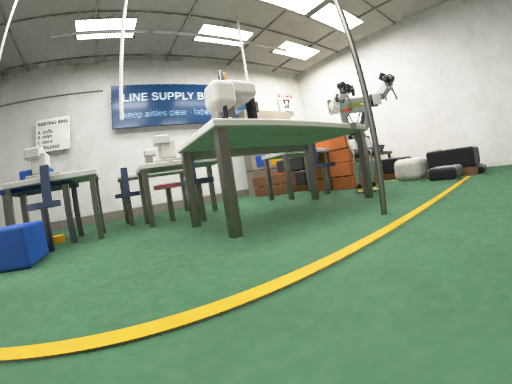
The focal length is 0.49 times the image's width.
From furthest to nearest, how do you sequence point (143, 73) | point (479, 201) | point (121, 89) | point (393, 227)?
point (143, 73)
point (121, 89)
point (479, 201)
point (393, 227)

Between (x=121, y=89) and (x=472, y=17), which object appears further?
(x=472, y=17)

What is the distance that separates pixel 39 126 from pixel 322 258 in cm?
589.8

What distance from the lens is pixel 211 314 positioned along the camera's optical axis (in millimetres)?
588

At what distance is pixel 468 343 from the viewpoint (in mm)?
265

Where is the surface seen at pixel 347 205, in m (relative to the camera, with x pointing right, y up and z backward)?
(0.828, -0.122, -2.153)

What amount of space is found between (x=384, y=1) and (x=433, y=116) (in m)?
2.751

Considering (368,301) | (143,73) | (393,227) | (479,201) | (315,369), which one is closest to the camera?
(315,369)

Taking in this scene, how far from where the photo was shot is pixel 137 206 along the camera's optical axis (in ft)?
16.711

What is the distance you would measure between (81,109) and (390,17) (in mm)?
7459

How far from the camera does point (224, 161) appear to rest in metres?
1.522

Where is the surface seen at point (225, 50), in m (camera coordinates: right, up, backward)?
(-0.776, 3.602, -5.617)

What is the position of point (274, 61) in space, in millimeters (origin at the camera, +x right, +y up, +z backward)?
(545, 3842, -6642)

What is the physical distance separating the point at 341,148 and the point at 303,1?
3040 millimetres

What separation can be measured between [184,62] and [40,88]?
12.281ft

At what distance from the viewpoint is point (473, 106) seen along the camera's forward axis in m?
3.532

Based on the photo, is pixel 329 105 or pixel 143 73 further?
pixel 143 73

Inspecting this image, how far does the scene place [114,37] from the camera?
12.492 feet

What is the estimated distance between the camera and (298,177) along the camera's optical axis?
513.6cm

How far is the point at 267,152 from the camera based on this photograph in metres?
2.722

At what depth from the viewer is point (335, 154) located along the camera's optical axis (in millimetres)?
3931

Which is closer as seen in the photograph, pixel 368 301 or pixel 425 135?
pixel 368 301

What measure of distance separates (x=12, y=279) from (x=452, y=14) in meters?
7.578
